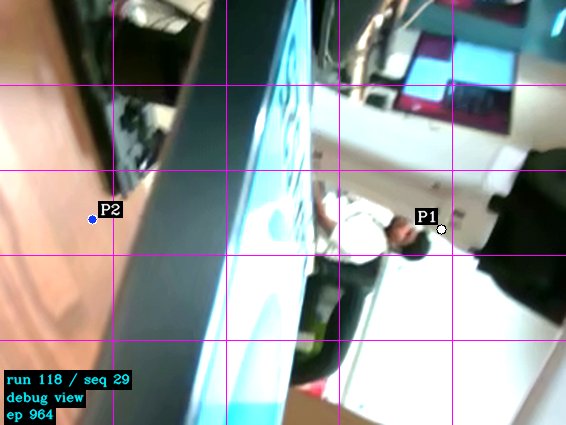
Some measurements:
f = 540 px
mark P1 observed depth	35.8 centimetres
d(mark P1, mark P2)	34.7 centimetres
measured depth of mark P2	54.1 centimetres
